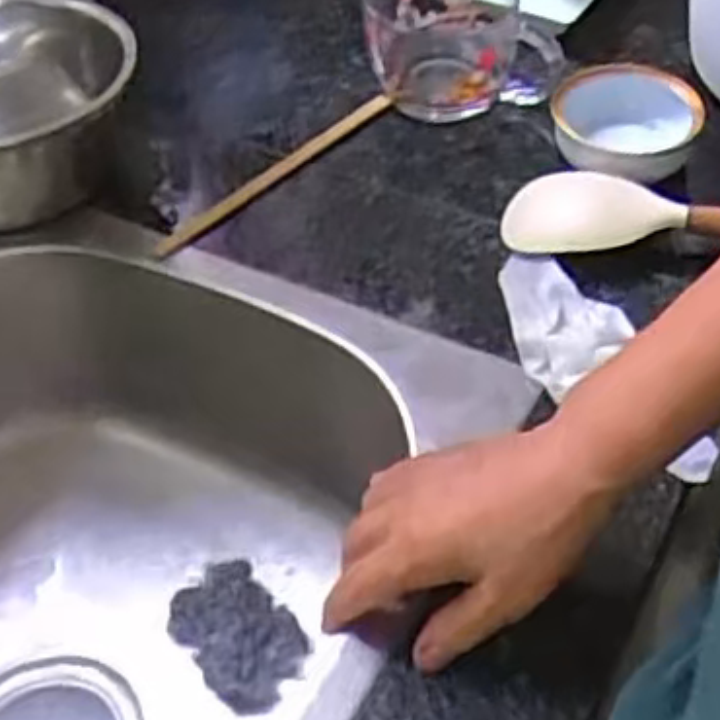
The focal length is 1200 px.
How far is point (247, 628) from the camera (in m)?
0.697
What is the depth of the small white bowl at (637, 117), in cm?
81.2
